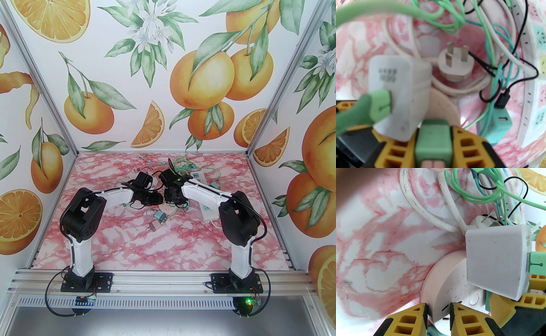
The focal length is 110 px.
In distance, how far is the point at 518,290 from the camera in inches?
1.98

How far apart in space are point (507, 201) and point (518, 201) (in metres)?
0.067

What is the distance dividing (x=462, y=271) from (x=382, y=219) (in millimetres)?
81

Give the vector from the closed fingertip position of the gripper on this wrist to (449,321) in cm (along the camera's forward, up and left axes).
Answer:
(0.5, -2.5, -1.7)

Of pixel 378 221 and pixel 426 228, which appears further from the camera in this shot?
pixel 426 228

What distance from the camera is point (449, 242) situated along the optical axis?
0.383 feet

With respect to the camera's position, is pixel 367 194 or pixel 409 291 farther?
pixel 409 291

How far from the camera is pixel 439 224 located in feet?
0.341

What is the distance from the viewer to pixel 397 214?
3.26 inches

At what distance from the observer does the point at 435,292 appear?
0.087 m

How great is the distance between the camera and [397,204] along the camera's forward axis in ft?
0.266

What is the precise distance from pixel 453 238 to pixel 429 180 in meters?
0.068

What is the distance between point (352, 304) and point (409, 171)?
133mm

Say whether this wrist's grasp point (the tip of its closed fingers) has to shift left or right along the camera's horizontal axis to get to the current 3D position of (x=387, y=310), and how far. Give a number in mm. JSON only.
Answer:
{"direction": "left", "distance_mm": 43}

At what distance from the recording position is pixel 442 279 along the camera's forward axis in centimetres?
8.9

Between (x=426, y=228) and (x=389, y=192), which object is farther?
(x=426, y=228)

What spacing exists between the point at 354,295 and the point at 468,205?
6.24 inches

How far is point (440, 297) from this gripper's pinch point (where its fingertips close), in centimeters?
1.2

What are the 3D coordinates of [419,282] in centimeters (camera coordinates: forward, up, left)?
(10.3, -2.8, 1.7)

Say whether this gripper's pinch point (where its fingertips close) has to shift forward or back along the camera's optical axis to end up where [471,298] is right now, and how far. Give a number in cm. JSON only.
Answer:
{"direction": "forward", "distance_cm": 1.8}

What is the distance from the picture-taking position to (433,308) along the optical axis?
84 mm

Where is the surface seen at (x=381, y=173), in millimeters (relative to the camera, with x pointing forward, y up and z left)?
(66, 69, 49)

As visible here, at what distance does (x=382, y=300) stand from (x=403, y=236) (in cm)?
6.0

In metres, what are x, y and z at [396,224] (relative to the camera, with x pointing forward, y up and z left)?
(0.084, 0.023, 0.034)

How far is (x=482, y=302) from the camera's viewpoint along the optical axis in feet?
0.406
